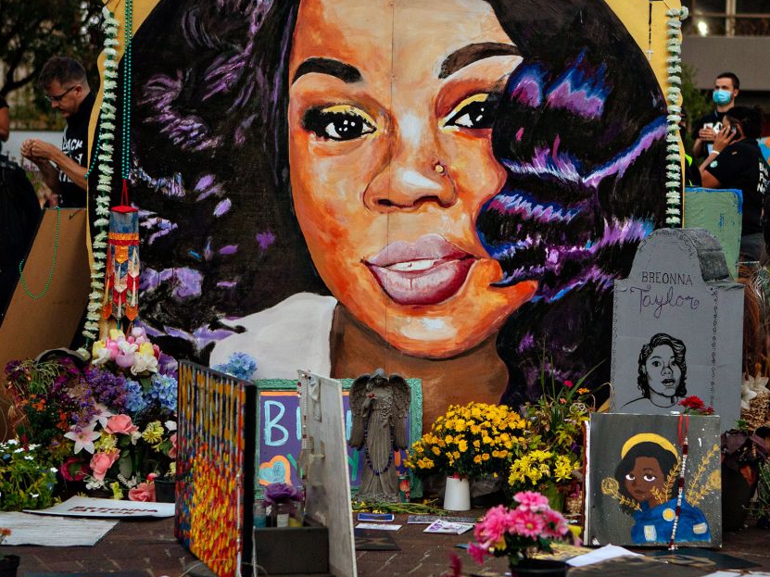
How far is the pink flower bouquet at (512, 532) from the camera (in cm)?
539.1
